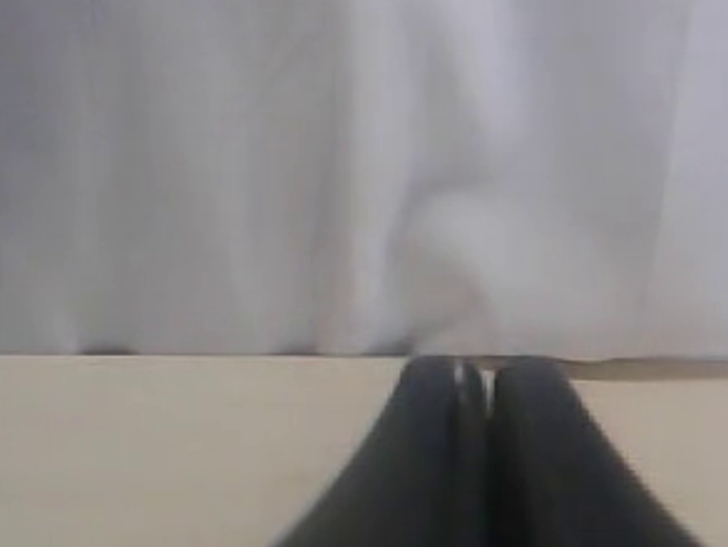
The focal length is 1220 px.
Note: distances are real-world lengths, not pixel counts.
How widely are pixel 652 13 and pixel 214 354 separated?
0.957ft

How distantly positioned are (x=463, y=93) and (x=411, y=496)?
1.773ft

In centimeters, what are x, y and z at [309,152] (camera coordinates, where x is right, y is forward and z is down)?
(-2.8, 62.8, -6.2)

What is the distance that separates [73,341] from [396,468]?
1.945ft

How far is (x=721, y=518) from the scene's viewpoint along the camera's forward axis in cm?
54.6

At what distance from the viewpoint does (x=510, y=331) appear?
665mm

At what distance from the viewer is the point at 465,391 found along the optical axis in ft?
0.35

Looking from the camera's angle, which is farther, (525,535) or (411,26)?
(411,26)

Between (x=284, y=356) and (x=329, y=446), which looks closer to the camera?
(x=329, y=446)

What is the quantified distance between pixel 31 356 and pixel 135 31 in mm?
182

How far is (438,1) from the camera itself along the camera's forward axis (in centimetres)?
59.9

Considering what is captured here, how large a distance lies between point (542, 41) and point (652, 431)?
20.5 cm

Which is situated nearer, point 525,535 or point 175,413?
point 525,535

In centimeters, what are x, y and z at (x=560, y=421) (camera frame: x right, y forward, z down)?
(1.6, 10.1, 1.2)

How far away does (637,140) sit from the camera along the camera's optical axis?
627mm

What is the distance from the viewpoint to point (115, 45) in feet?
1.99

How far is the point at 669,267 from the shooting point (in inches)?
25.72

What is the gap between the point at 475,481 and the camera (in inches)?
3.93

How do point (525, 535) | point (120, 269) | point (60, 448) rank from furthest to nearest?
1. point (120, 269)
2. point (60, 448)
3. point (525, 535)

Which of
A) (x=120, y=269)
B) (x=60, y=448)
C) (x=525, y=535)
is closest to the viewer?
(x=525, y=535)

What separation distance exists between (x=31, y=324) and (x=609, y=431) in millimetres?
302

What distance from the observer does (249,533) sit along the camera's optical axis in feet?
1.74

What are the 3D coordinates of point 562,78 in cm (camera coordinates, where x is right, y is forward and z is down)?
(10.2, 61.6, -10.0)
